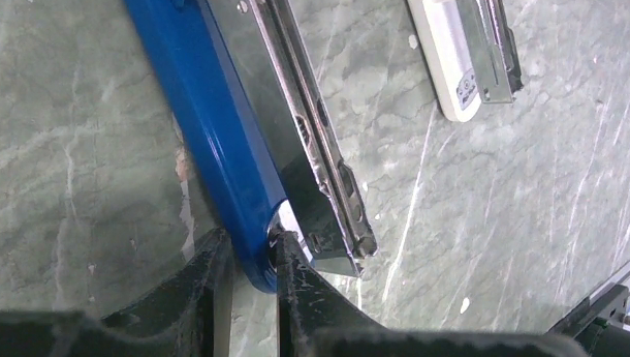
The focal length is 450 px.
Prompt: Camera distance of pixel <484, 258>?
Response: Looks like 0.283 meters.

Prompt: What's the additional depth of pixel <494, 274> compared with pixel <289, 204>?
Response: Something like 0.155 meters.

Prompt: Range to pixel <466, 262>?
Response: The depth is 0.267 meters.

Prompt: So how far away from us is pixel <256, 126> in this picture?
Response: I'd say 0.132 meters.

